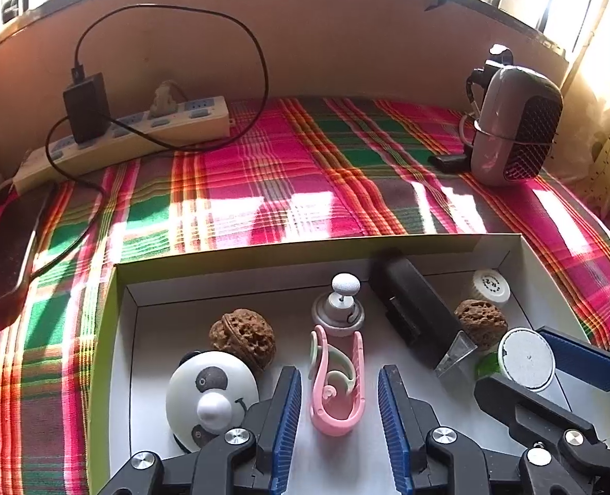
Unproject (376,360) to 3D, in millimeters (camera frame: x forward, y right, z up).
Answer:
(145, 35, -55)

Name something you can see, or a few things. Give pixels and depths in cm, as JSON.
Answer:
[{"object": "pink clip", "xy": [336, 382], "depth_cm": 12.3}, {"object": "walnut", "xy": [242, 336], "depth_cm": 12.5}, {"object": "grey heater", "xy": [514, 125], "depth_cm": 22.7}, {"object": "desk", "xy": [318, 176], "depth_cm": 26.2}, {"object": "power strip", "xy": [132, 135], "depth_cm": 26.8}, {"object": "round panda toy", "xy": [212, 395], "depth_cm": 10.5}]

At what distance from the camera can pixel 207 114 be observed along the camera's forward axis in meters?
0.293

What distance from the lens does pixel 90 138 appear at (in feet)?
0.885

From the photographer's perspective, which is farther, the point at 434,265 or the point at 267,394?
the point at 434,265

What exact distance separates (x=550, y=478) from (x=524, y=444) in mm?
40

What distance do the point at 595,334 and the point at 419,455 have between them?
21.2 centimetres

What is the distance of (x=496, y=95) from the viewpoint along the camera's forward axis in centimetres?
22.6

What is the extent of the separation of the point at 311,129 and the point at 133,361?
286mm

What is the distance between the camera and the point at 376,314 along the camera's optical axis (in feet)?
0.538

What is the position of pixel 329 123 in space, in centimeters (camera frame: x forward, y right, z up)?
(35.1, 2.5, 14.5)

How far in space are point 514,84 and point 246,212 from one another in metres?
0.252

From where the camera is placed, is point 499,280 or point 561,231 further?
point 561,231

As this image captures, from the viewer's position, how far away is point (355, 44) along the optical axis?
378 millimetres

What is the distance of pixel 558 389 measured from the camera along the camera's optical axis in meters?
0.130

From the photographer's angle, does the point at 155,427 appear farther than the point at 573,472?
Yes

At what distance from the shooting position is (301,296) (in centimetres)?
16.8

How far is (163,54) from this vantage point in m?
0.321
